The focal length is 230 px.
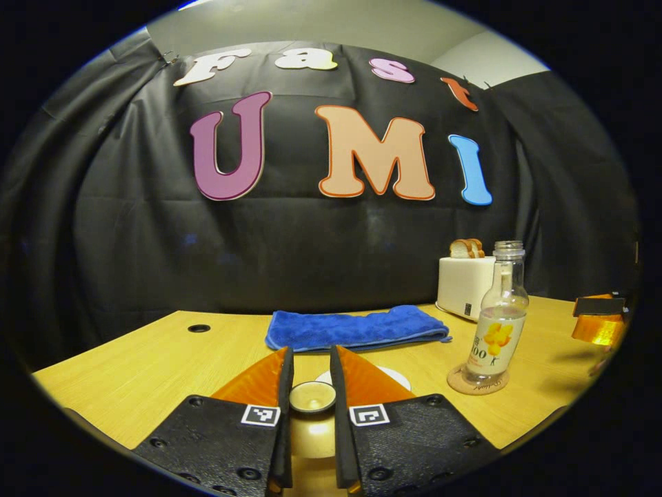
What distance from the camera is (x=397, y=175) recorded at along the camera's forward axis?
0.56 m

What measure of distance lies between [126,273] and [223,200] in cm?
36.8

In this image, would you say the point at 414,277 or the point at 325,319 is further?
the point at 414,277

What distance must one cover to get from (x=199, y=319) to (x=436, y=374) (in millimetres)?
530

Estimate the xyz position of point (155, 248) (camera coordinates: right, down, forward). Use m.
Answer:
(-0.481, -0.005, 0.468)

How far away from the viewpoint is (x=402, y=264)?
57.3 centimetres

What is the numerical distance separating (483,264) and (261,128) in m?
0.58

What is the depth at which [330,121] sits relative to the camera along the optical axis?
20.36 inches

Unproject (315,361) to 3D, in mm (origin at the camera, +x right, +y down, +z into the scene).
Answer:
(-20, 191, 289)

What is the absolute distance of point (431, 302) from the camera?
59.4cm

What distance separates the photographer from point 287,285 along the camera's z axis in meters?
0.54

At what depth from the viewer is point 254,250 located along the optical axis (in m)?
0.53

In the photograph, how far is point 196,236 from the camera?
503 millimetres

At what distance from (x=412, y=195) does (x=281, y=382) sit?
59.2 centimetres

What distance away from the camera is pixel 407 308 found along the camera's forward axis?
462 millimetres

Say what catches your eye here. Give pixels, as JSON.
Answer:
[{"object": "teacup lid", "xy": [312, 397]}]

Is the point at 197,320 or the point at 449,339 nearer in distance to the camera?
the point at 449,339

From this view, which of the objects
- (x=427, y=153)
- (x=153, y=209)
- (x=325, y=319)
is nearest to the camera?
(x=325, y=319)
